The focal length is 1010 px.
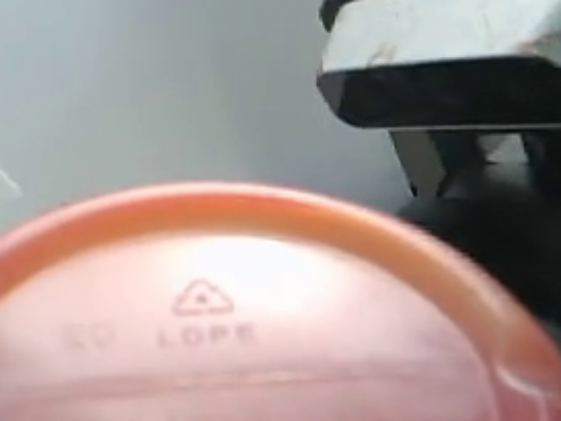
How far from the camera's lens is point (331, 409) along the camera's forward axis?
9.0 cm

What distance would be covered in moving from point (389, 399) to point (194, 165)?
722 millimetres

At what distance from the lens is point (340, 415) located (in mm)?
90

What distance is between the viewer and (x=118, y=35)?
74.4 centimetres

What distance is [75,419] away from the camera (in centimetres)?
8.7

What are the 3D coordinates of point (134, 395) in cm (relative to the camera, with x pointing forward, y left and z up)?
(9.0, 1.3, -1.6)

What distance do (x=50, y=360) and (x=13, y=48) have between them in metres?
0.61

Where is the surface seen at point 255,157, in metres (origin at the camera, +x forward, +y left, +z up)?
(0.860, 0.021, 0.046)

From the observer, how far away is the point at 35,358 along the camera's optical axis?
0.09m

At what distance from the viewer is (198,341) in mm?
95

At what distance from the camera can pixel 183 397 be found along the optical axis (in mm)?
90

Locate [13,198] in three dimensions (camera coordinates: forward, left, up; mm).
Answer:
(670, 180, 8)

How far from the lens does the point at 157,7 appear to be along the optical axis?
773 mm

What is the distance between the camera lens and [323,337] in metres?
0.10
